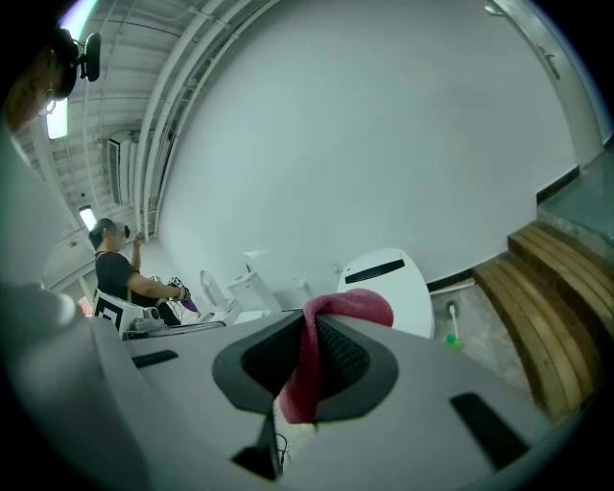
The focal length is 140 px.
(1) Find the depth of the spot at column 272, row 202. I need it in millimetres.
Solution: approx. 1058mm
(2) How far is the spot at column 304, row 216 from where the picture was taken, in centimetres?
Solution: approx. 100.0cm
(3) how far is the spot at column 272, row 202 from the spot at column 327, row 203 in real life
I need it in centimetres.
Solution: approx. 42.4cm
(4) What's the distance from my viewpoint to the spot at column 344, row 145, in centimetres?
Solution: approx. 72.2cm
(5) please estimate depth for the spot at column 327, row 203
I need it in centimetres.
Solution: approx. 90.2cm
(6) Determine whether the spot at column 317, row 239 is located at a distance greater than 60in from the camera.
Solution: no
